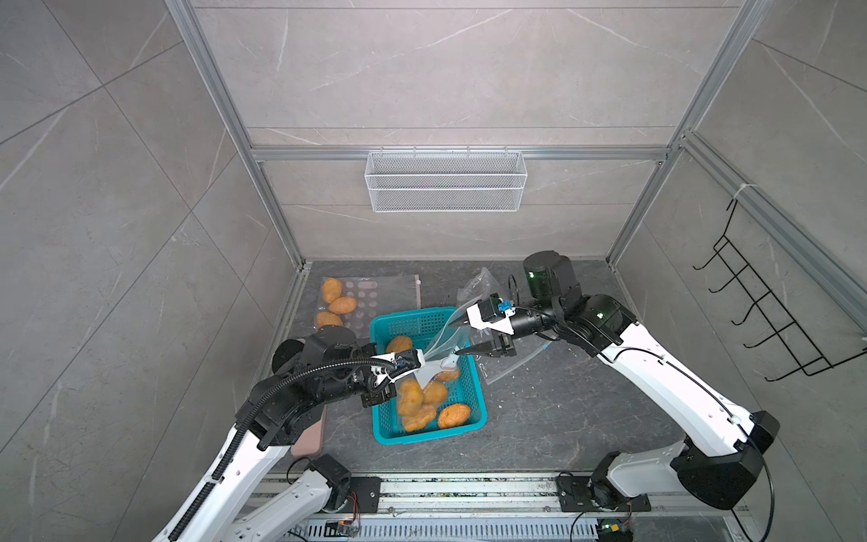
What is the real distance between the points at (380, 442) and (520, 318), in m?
0.44
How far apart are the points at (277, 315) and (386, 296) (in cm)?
38.4
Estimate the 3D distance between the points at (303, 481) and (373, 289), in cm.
63.8
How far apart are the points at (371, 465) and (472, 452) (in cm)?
24.6
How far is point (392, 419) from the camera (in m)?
0.85
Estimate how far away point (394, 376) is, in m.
0.50
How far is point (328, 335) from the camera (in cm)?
46.3
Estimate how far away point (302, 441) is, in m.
0.81
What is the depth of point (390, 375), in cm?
49.6
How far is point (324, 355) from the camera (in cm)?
44.7
